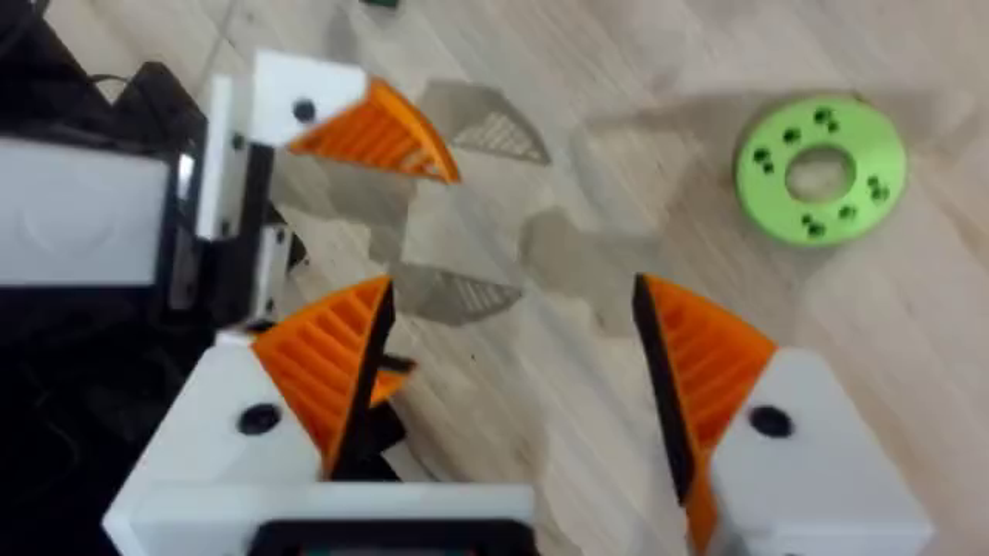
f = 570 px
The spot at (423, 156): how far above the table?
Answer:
It's 15.8 centimeters up.
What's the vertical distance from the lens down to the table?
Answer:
The camera is at 39.8 centimeters.
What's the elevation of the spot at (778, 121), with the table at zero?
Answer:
Its height is 1.9 centimeters.
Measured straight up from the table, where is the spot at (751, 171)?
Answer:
Its height is 2.0 centimeters.
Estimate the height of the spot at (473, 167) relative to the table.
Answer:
It's 0.0 centimeters up.
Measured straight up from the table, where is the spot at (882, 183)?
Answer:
Its height is 2.0 centimeters.
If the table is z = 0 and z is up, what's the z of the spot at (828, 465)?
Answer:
Its height is 30.4 centimeters.
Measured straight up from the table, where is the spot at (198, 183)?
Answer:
Its height is 19.5 centimeters.
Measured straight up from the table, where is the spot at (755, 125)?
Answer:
Its height is 0.0 centimeters.
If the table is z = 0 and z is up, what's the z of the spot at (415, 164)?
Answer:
It's 15.8 centimeters up.
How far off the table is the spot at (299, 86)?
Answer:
Its height is 17.7 centimeters.
